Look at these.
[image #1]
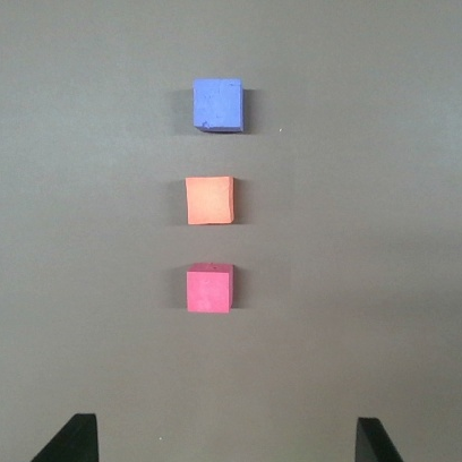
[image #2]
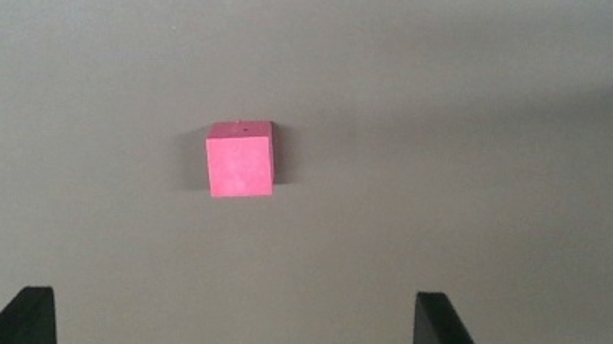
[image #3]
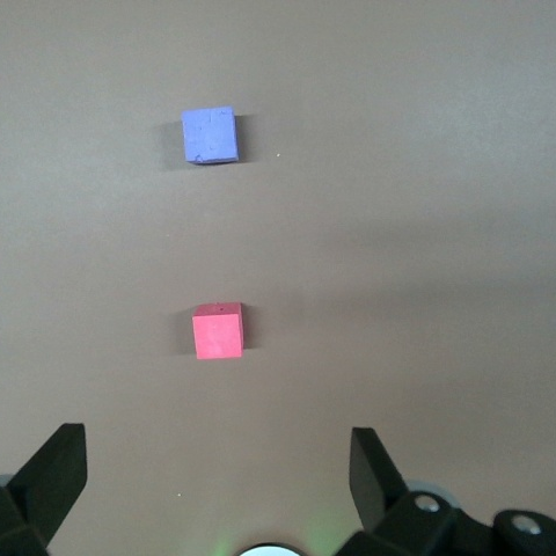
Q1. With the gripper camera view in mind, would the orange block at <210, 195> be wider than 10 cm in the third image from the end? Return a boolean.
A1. false

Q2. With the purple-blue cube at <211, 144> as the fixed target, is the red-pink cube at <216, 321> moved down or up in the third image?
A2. up

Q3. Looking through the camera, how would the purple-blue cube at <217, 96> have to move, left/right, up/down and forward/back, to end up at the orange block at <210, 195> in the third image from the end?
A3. 1.2 cm to the left; 12.3 cm down; 2.1 cm forward

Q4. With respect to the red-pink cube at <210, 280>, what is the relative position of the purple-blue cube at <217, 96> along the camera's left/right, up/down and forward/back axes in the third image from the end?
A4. 1.5 cm to the right; 23.6 cm up; 5.3 cm back

